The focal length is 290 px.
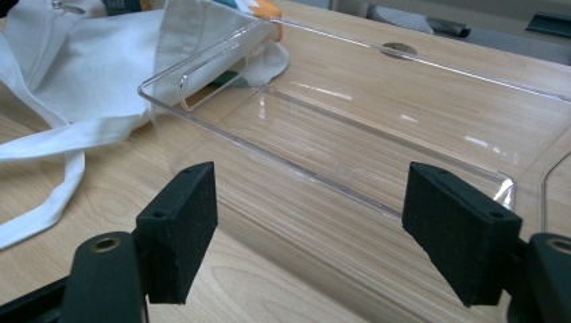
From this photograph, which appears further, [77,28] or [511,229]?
[77,28]

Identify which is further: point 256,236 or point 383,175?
point 383,175

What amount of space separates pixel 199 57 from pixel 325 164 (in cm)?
13.5

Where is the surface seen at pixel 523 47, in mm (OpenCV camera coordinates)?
(1425, -683, 1729)

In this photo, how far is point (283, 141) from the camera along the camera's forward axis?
27.2 cm

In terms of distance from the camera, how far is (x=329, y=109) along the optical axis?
309 mm

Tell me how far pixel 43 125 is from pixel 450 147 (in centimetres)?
38.8

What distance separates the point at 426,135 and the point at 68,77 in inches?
14.89

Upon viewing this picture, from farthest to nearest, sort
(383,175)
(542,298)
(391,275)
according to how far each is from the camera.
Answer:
(383,175)
(391,275)
(542,298)

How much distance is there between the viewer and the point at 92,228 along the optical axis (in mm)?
205

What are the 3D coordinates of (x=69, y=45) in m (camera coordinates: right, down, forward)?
(-0.235, -0.128, 0.316)

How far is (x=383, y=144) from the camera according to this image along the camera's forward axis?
0.274 metres

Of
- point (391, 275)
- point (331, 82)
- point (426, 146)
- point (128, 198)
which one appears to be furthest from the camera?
point (331, 82)

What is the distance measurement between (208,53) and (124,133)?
10.0 cm

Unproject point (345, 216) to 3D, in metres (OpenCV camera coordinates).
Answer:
(0.046, 0.040, 0.218)

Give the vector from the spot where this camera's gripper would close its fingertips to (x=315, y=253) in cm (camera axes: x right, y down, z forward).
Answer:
(1.2, 5.4, 8.5)

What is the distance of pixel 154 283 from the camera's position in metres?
0.070

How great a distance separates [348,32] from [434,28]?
179.4 cm

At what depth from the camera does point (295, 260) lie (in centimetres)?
19.4

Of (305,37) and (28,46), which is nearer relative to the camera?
(28,46)

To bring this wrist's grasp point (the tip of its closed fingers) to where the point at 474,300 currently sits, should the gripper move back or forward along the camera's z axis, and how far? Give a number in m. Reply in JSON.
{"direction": "back", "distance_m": 0.040}

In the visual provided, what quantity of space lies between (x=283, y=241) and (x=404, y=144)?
0.153m

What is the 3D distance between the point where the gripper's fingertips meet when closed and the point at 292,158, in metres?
0.146

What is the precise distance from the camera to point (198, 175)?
0.290 feet

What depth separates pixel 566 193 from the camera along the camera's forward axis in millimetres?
240

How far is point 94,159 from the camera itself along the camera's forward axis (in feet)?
0.817

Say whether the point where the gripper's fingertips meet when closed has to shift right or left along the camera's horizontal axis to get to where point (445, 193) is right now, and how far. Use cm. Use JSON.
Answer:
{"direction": "right", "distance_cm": 3.6}
